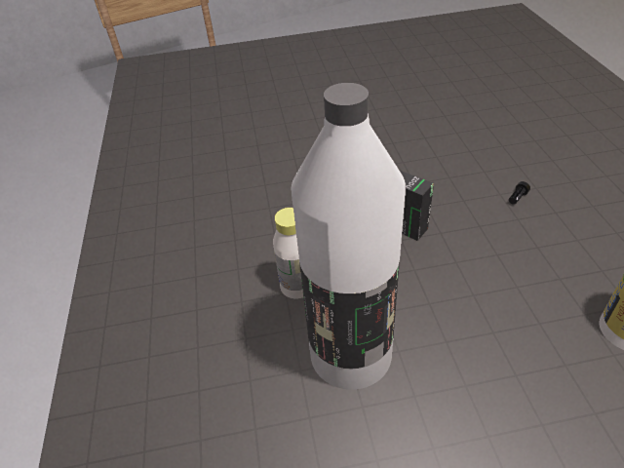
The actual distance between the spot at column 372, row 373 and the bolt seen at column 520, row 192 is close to 0.36 m.
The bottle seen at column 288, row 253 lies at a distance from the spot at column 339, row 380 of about 0.14 m.
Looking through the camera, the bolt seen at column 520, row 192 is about 0.71 m away.
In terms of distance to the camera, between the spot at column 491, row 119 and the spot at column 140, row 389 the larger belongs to the spot at column 491, row 119.
